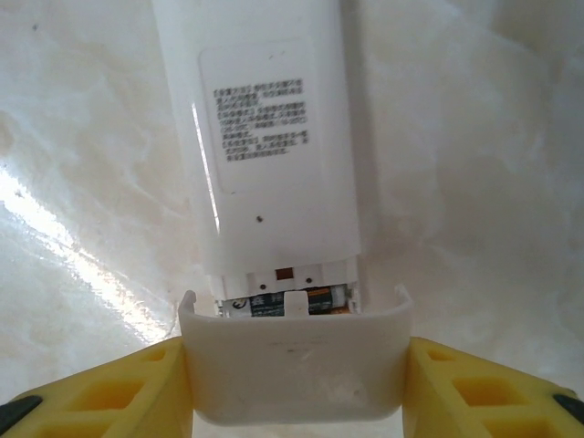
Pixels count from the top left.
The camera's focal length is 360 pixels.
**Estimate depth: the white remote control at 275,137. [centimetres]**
10.7

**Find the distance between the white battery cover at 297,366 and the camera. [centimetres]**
8.3

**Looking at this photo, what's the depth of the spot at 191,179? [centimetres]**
10.8

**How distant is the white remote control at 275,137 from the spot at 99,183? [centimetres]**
6.4

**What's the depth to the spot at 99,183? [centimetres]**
12.2

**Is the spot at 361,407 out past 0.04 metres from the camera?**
yes

